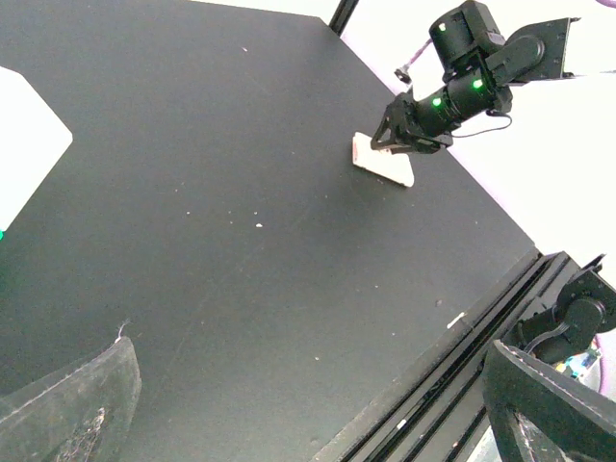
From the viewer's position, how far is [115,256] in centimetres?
34.2

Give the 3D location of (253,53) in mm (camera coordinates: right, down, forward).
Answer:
(-96, -315, 655)

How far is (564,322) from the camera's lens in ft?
1.449

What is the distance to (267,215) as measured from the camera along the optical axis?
450mm

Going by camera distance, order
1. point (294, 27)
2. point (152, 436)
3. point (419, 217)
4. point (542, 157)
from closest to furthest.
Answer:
point (152, 436), point (419, 217), point (542, 157), point (294, 27)

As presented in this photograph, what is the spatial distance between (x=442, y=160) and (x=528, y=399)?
27.83 inches

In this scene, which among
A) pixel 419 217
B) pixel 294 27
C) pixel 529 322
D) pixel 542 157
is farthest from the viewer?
pixel 294 27

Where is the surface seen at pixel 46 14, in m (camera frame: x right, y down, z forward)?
(-0.341, -0.285, 0.487)

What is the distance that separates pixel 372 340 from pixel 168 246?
0.236 metres

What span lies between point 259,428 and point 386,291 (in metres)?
0.224

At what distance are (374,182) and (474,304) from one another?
22.8 centimetres

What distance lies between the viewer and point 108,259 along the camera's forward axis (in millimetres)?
337

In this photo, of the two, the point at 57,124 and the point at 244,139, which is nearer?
the point at 57,124

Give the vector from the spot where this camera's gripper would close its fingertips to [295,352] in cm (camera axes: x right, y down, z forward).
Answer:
(-1.3, 8.1, 26.9)

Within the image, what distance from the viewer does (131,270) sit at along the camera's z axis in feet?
1.117

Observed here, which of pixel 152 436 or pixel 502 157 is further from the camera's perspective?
pixel 502 157

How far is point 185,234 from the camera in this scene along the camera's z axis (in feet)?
1.269

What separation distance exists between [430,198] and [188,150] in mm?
391

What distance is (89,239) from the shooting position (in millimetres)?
341

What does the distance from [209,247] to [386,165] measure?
1.126ft

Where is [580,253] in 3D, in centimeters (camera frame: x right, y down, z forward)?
(52.1, 3.7, 71.6)

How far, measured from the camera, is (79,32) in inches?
19.49

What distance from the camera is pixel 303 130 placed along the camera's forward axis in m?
0.583

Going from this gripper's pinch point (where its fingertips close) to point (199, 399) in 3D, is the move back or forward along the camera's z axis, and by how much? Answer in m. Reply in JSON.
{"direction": "forward", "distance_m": 0.208}

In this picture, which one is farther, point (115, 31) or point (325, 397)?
point (115, 31)

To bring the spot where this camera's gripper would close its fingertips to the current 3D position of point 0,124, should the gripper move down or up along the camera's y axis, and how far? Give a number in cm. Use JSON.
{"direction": "up", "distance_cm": 12.4}

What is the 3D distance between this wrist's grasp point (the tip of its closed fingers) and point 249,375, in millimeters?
259
